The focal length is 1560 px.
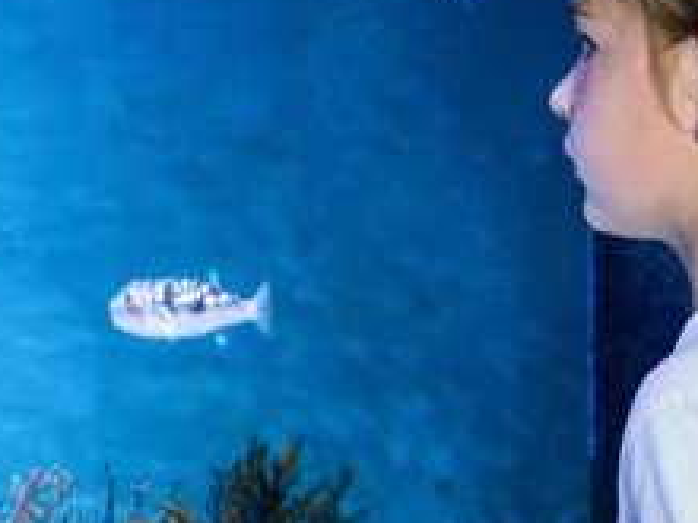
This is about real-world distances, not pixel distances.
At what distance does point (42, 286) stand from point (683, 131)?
6.99 feet

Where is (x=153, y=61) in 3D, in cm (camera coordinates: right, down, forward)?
(-48, -49, 384)

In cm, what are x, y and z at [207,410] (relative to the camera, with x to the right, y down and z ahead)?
(-41, 44, 455)

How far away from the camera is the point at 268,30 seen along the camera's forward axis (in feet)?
14.1

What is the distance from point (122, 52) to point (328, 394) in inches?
60.0

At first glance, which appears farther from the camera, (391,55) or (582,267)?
(391,55)

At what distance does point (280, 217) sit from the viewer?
15.2 ft

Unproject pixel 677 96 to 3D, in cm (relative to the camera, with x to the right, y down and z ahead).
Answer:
(32, -16, 157)

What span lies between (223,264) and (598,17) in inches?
119

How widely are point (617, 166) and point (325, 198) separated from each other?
3.10 meters

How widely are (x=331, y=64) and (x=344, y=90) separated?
94mm

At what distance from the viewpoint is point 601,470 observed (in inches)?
125

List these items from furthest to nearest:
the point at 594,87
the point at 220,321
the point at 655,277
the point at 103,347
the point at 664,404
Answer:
the point at 220,321 > the point at 103,347 > the point at 655,277 > the point at 594,87 > the point at 664,404

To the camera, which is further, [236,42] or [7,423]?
[236,42]

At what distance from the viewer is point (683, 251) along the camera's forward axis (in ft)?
5.34

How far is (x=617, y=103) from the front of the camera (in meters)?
1.59

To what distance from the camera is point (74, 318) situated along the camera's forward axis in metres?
3.62

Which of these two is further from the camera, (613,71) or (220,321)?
(220,321)

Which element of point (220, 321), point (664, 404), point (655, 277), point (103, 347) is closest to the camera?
point (664, 404)

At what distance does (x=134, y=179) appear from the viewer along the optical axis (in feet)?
13.4

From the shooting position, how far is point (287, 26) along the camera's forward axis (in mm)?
4323

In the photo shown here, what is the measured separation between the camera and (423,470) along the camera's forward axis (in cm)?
499

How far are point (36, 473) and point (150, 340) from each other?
75 centimetres
